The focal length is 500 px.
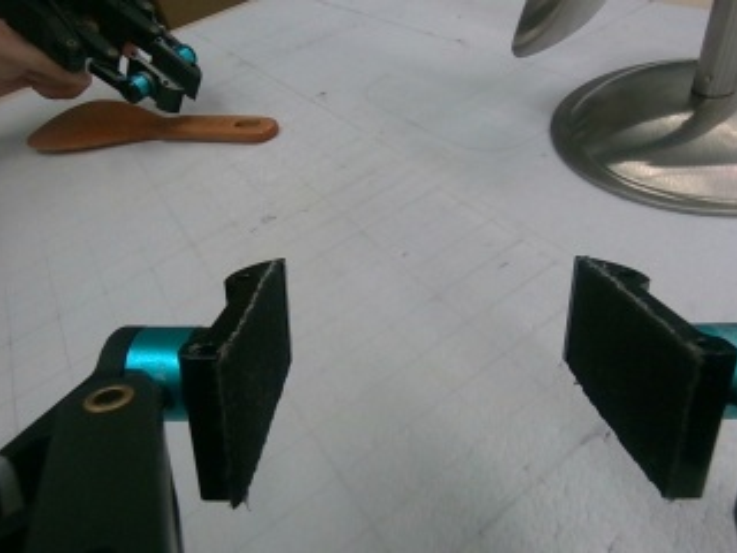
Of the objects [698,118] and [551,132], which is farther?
[551,132]

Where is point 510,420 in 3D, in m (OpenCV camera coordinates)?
(0.046, 0.047, 0.162)

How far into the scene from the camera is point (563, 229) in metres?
0.219

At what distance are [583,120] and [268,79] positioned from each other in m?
0.256

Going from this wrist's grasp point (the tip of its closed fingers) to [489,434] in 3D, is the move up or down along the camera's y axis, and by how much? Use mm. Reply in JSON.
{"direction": "down", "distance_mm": 43}

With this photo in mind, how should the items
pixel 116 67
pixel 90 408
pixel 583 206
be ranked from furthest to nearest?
pixel 116 67 > pixel 583 206 > pixel 90 408

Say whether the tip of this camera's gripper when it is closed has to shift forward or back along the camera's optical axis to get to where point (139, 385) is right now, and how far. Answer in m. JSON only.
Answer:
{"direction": "back", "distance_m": 0.044}

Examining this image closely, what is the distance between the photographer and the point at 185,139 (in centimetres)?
35.6

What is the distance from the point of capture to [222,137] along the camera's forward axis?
1.116 feet

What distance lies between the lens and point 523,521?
140 millimetres

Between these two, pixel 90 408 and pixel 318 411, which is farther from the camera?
pixel 318 411

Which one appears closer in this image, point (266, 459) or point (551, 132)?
point (266, 459)

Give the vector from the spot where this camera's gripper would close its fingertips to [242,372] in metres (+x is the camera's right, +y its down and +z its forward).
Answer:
(-0.031, 0.007, -0.033)

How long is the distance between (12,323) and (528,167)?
0.892 feet

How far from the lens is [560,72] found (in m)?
0.321

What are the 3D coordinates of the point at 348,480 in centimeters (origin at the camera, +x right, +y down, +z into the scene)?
(-0.6, 6.5, 15.9)

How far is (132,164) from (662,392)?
0.358 m

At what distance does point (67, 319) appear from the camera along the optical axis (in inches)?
9.63

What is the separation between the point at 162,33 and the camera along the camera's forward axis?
13.70 inches

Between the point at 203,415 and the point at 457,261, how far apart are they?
0.162 metres

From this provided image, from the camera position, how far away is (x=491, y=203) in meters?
0.241

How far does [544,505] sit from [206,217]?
0.222 metres

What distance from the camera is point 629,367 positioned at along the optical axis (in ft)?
0.269

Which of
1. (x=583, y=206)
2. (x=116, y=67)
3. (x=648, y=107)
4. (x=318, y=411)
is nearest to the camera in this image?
(x=318, y=411)

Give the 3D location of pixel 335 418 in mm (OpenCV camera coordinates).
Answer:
(-12, 50, 176)

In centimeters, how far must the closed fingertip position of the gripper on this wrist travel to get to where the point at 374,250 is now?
12.4

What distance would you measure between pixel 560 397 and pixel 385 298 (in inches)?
3.15
